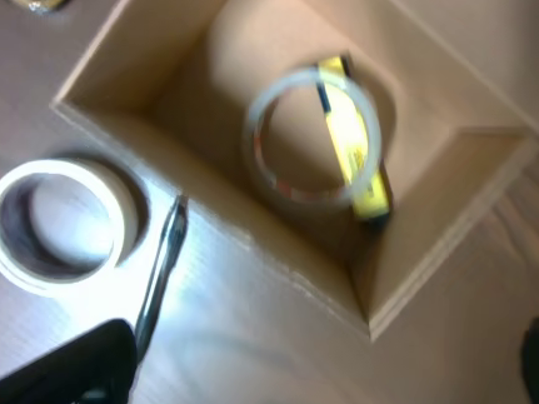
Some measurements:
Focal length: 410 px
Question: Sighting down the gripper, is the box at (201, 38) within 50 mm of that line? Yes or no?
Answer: No

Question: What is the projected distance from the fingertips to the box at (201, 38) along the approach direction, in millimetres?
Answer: 221 mm

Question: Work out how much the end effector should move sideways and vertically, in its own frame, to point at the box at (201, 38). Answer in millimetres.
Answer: Left: 85 mm / up: 58 mm

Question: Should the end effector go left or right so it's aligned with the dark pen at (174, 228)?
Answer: Left

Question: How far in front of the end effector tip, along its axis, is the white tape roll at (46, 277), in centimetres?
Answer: 16.3 cm

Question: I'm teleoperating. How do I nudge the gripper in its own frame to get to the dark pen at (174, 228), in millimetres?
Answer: Left: 112 mm / down: 71 mm / forward: 190 mm

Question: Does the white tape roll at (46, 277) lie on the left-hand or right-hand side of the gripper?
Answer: Left

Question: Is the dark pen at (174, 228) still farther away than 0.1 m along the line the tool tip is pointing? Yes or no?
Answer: Yes

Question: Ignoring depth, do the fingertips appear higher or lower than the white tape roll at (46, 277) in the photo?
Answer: Lower

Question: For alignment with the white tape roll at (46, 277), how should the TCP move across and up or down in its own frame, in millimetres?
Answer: Left: 197 mm / down: 96 mm

